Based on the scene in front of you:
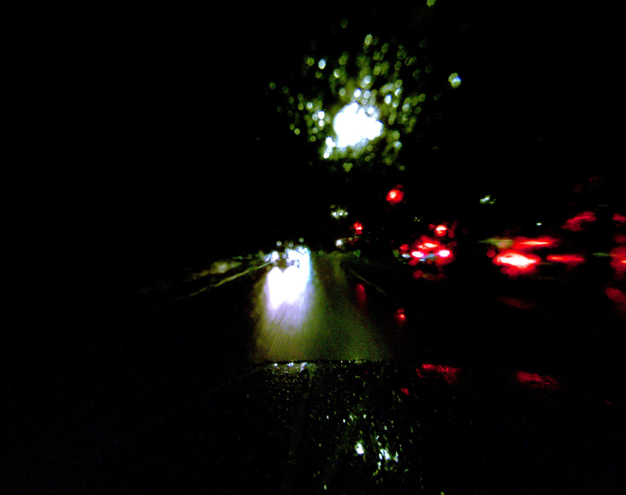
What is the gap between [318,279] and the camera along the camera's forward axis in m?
11.0

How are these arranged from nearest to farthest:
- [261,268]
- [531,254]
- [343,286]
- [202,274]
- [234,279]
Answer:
[531,254] → [343,286] → [202,274] → [234,279] → [261,268]

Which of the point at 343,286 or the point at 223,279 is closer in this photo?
the point at 343,286

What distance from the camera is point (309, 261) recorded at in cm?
2394

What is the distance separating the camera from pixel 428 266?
11728mm

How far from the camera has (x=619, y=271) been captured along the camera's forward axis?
6.26 m

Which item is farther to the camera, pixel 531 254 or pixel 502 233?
pixel 502 233

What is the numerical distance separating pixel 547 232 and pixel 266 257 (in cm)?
6392

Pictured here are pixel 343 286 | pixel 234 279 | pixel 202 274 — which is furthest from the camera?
pixel 234 279

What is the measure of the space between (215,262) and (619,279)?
1549cm

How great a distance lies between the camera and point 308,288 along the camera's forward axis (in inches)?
343

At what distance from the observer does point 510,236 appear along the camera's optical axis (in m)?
57.7

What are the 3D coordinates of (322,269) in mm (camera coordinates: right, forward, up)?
(552, 15081, -1310)

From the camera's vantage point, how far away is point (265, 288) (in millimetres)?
9190

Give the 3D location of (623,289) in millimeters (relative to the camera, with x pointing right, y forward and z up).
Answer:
(8689, 6177, -1098)

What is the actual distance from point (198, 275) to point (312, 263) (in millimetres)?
11768

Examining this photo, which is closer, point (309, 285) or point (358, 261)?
point (309, 285)

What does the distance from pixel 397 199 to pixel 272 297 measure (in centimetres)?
1857

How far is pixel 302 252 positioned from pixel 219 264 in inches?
879

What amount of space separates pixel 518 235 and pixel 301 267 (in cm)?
6658

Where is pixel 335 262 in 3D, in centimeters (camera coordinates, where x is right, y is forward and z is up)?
(198, 2013, -115)

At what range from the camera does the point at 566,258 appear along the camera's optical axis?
5590 millimetres

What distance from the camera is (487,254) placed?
714cm
